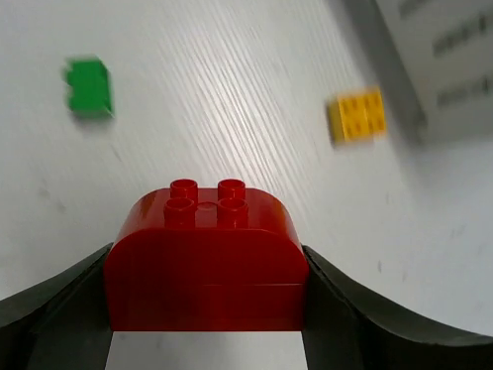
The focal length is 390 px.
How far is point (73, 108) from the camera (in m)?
0.232
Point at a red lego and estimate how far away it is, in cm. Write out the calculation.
Pixel: (202, 259)
Endpoints: (109, 254), (303, 254)
Span in the image = 303 - 109 = 194 px
Physical span ~ 5.8 cm
Distance from the camera = focal length * physical span / span in the image = 390 * 5.8 / 194 = 11.7 cm
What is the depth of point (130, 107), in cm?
26.3
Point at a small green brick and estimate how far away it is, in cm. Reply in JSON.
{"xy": [85, 73], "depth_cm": 23.0}
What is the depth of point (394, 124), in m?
0.284
